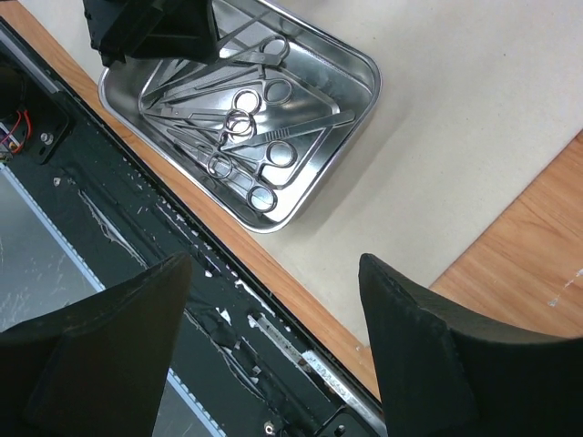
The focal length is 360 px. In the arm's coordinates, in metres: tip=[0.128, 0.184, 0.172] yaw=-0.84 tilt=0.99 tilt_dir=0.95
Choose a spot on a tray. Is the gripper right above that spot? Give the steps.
Tray: at (334, 79)
Spot straight below the gripper: (338, 254)
Gap right in the image ≈ -0.003 m
Gap up in the image ≈ 0.153 m
Image right, in the arm's axes = (cos(yaw), sin(yaw)) = (cos(-0.84), sin(-0.84)) = (0.667, -0.745)
Image up, in the arm's axes = (-sin(yaw), cos(yaw)) = (0.745, 0.667)
Move = gap right × image right + gap up × image up = -0.003 × (0.667, -0.745) + 0.153 × (0.745, 0.667) = (0.112, 0.104) m
Target = tip + move = (0.128, 0.184) + (0.112, 0.104) = (0.240, 0.288) m
Length of the move = √(0.112² + 0.104²) = 0.153 m
Lined up (within 0.02 m)? 0.153 ≥ 0.02, so no
